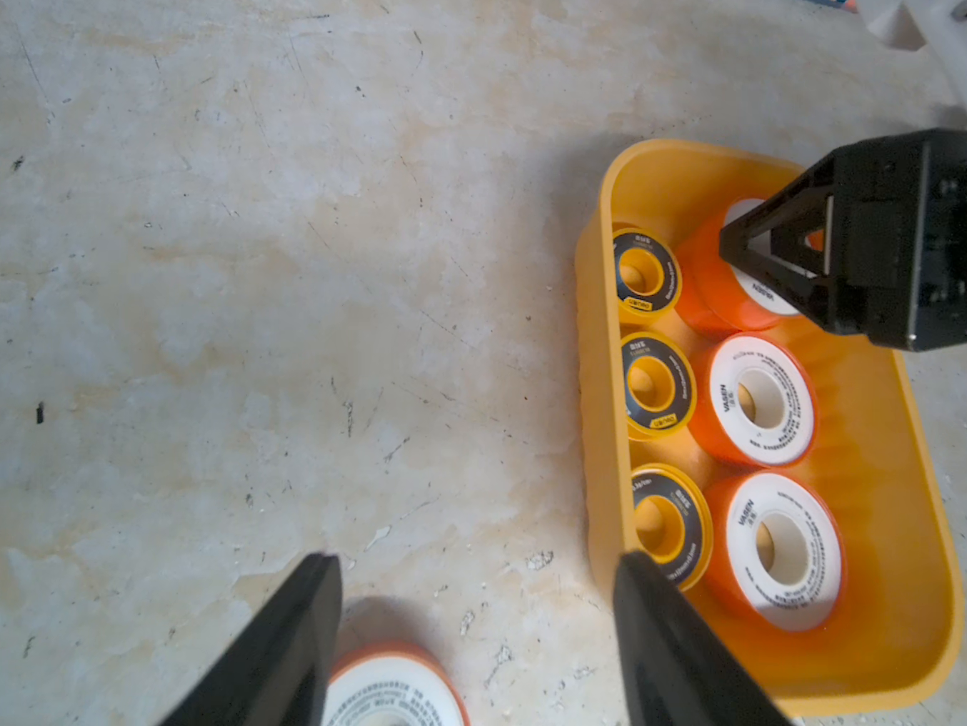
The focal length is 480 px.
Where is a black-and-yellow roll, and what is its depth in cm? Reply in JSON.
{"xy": [643, 261], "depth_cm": 29.3}
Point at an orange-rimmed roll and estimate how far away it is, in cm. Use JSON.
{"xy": [753, 424], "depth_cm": 26.0}
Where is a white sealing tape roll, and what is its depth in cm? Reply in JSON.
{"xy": [790, 585], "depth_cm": 23.6}
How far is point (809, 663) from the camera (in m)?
0.210
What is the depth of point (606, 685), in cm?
23.0
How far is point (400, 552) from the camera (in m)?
0.230
